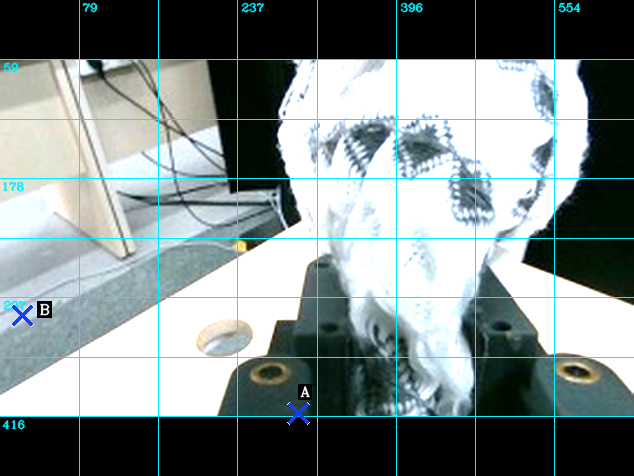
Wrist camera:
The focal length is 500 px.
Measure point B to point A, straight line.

1689 millimetres

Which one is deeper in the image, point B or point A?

point B

